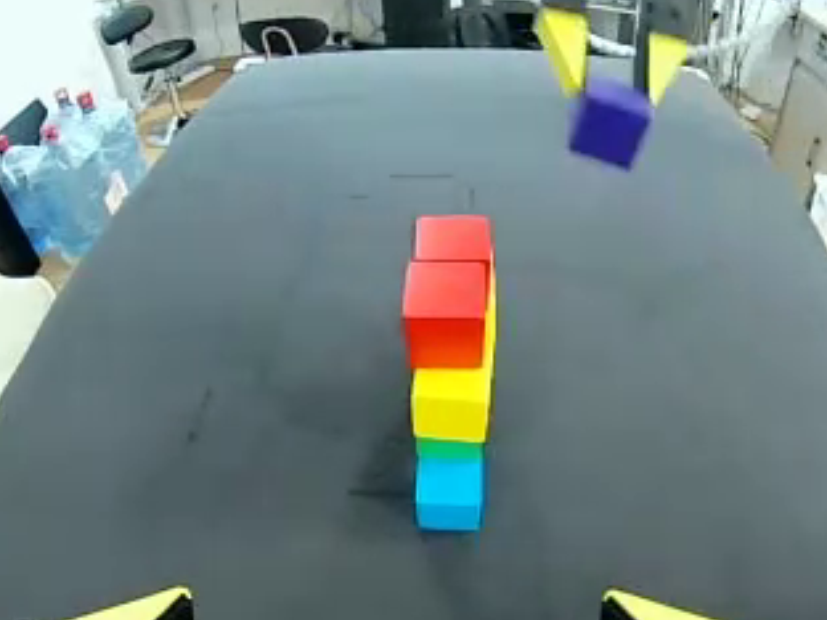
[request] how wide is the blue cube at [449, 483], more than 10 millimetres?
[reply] Yes
